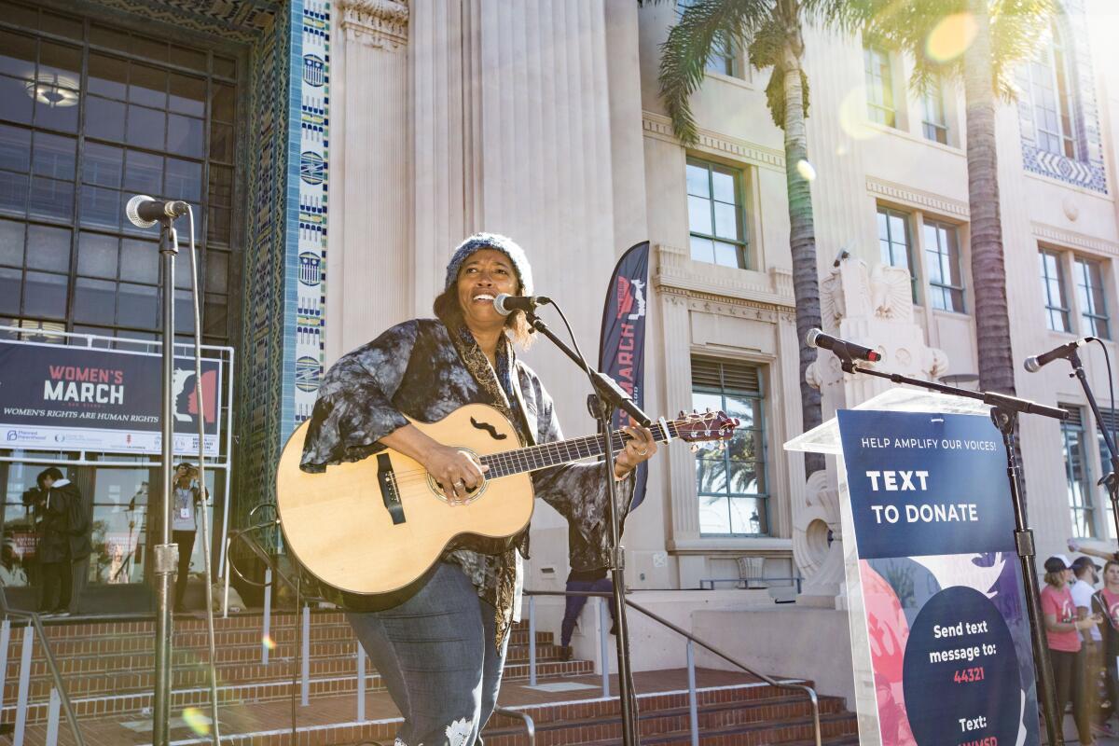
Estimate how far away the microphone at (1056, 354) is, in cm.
522.7
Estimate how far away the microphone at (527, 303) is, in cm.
316.6
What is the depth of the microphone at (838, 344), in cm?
403.1
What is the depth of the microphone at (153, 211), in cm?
311.7
